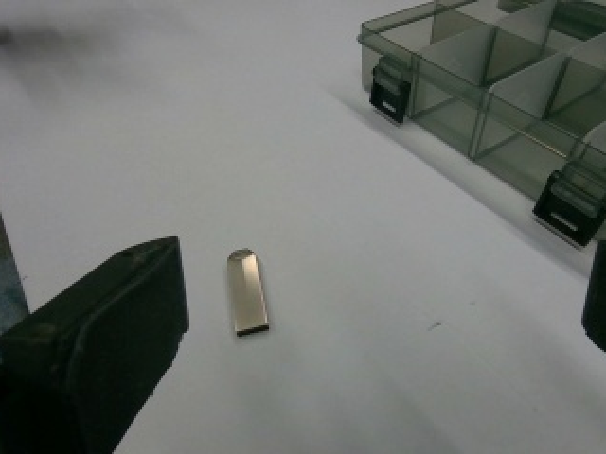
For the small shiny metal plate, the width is 0.5 inches.
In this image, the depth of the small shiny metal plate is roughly 6.0 inches.
